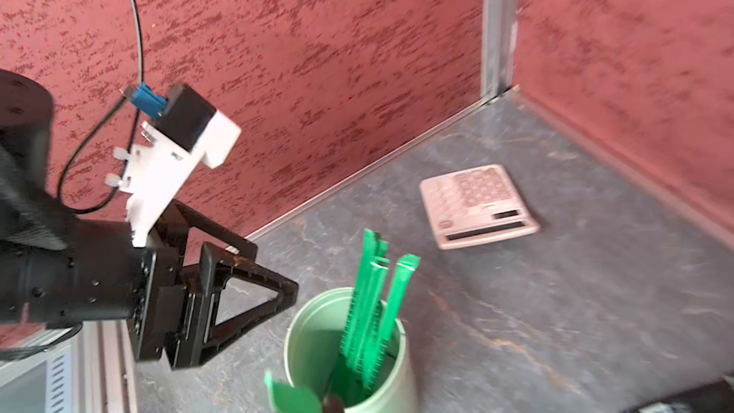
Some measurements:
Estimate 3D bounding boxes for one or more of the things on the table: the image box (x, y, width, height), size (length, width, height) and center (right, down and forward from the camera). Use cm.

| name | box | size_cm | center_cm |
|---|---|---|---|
| white calculator | [420, 164, 120, 85] | [12.1, 11.6, 3.5] | [14.4, 0.1, 60.0] |

